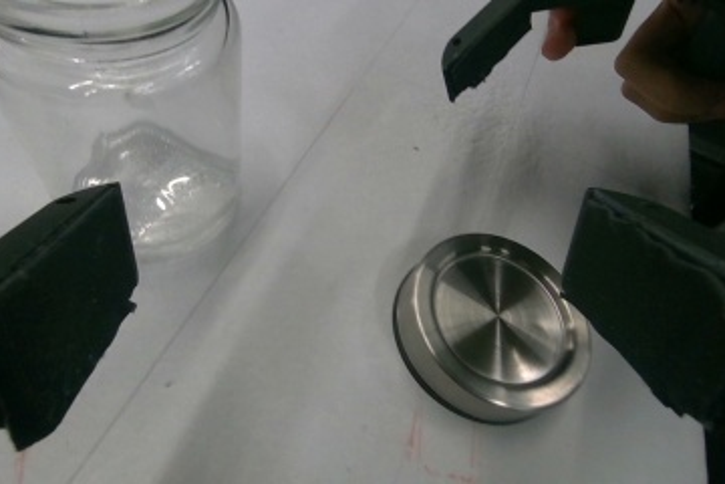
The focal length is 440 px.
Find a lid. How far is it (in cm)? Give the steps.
Position in the image: (496, 327)
Opposite edges: (438, 245), (537, 411)
Size in pixels = sqrt((537 - 438)^2 + (411 - 245)^2) = 193 px
Actual size ≈ 6.8 cm
Distance = focal length * actual size / size in pixels = 440 * 6.8 / 193 = 15.5 cm
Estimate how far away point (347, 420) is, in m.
0.15
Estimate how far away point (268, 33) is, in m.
0.27
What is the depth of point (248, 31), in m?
0.26
